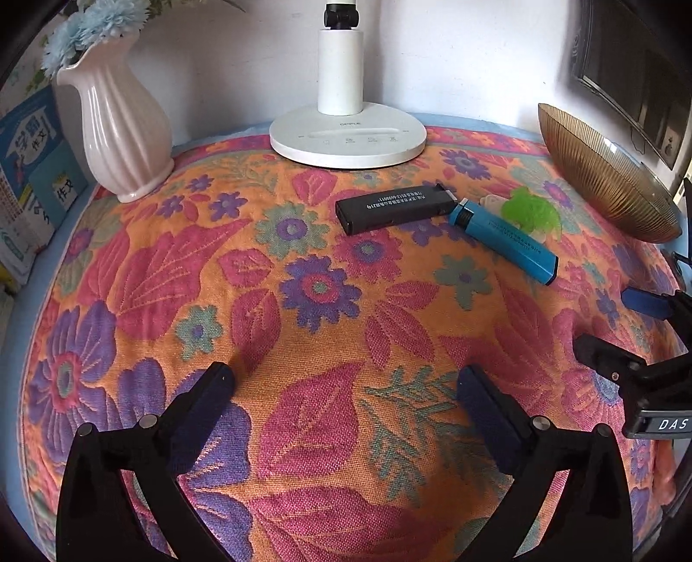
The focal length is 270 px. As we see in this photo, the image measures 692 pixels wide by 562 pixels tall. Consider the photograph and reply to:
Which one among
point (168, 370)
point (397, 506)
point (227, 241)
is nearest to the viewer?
point (397, 506)

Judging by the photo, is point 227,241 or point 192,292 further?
point 227,241

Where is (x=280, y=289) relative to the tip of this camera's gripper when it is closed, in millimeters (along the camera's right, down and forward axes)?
(-32, -35, 3)

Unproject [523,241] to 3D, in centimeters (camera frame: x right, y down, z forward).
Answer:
(11.7, -3.1, 14.2)

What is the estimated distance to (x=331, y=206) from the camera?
172 millimetres

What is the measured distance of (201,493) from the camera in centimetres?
7.5

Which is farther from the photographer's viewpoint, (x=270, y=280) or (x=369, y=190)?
(x=369, y=190)

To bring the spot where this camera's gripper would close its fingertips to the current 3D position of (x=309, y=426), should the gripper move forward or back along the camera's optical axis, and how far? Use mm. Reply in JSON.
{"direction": "back", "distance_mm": 34}

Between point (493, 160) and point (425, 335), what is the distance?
226mm

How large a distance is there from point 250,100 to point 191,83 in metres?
0.088

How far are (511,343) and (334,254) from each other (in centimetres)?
10.8

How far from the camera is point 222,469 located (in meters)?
0.083

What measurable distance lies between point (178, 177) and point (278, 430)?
0.236 meters

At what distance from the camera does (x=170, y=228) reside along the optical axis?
0.159 metres

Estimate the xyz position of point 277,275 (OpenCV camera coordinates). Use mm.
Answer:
(-35, -7, 139)

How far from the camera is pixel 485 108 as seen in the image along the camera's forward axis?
0.321 m

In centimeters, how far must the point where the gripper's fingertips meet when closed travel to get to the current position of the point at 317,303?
3.0

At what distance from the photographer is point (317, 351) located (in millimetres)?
115

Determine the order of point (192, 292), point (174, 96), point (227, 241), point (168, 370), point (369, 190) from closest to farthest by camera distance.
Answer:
point (168, 370)
point (192, 292)
point (227, 241)
point (369, 190)
point (174, 96)

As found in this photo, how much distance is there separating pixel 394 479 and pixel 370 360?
0.175 feet

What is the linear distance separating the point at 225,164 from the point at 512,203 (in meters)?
0.235

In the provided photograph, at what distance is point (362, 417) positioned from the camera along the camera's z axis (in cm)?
9.9

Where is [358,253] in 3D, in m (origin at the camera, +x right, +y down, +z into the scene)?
(0.009, -0.020, 0.148)

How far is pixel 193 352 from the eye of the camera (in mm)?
112

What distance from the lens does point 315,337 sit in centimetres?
11.9

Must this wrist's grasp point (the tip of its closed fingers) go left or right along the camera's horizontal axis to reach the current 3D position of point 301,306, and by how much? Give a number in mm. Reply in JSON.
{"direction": "left", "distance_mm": 20}
